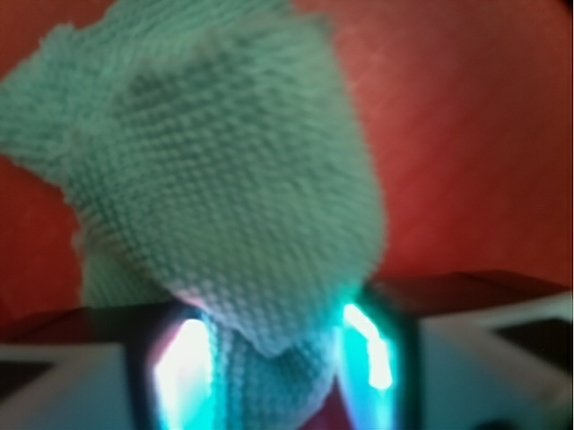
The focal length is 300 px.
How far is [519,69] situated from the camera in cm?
7.4

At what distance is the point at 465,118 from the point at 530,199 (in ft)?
0.098

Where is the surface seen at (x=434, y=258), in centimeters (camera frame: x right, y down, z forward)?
(4.4, 1.1, 7.8)

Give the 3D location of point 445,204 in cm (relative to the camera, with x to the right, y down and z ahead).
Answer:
(4.6, -0.4, 7.8)

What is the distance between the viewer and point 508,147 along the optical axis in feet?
0.249

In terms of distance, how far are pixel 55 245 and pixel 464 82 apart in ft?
0.393

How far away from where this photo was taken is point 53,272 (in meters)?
0.079

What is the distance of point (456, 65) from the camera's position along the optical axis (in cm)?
7.4

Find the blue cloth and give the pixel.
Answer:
[224,178]

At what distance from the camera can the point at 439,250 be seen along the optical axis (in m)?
0.078

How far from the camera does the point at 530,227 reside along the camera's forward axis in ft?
0.256

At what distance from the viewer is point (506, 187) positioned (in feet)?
0.253

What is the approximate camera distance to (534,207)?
77 millimetres

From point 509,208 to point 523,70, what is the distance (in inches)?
1.52
